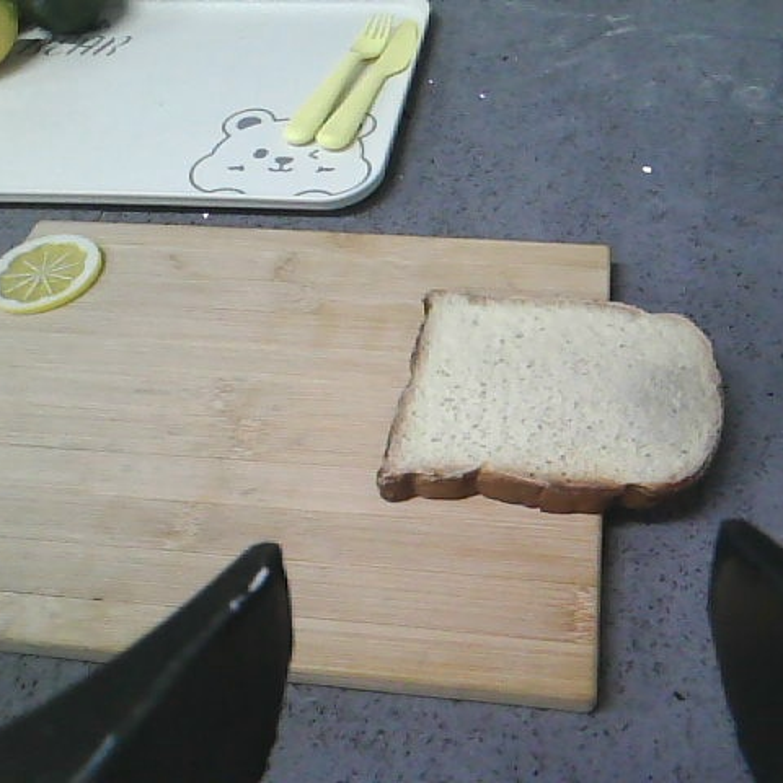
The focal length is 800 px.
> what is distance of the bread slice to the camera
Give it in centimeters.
~34.1 centimeters
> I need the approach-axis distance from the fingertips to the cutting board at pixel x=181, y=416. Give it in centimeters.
~23.9 centimeters
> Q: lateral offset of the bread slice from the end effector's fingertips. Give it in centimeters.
right by 2.6 centimeters
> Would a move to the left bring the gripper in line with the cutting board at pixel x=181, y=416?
yes
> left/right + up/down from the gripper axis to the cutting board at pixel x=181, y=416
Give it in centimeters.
left by 14.6 centimeters and down by 7.7 centimeters
